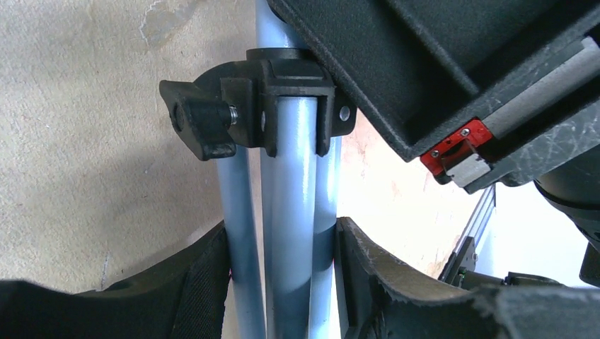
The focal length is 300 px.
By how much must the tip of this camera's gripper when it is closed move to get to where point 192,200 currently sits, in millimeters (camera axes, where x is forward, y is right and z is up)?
(3, -48, 11)

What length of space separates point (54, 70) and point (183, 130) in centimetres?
6.4

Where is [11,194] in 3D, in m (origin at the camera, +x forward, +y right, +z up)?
(0.102, -0.099, -0.007)

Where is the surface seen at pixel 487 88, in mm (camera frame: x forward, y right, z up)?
(72, 44, 20)

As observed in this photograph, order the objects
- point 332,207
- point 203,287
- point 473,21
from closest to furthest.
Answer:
point 473,21 → point 203,287 → point 332,207

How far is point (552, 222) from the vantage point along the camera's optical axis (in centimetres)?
61.7

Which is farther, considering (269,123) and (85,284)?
(85,284)

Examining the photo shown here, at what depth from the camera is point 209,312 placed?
0.10m

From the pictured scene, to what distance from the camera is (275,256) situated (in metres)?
0.10

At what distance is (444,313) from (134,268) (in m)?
0.13

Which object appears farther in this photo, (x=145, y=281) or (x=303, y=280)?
(x=303, y=280)

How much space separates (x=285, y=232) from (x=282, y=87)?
46 millimetres

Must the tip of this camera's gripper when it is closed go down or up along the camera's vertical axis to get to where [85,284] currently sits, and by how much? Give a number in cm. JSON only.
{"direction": "down", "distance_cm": 2.0}

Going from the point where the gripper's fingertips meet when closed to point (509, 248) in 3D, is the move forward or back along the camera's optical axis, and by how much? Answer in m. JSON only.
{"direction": "forward", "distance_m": 0.547}

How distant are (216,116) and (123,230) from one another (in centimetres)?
7.8

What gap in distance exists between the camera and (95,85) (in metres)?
0.12

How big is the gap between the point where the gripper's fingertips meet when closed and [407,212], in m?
0.23

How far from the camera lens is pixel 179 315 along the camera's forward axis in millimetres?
78

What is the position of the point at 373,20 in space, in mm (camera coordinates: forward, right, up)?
(84, 19, 42)

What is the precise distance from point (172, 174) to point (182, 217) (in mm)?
22

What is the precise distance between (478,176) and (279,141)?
5.5cm

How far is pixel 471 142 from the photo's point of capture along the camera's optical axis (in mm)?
85

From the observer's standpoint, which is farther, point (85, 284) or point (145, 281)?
point (85, 284)

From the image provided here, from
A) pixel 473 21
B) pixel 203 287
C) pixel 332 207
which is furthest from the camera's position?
pixel 332 207

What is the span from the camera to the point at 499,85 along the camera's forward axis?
0.231 feet

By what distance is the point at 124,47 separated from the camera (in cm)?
12.4

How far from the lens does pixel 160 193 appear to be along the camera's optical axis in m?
0.14
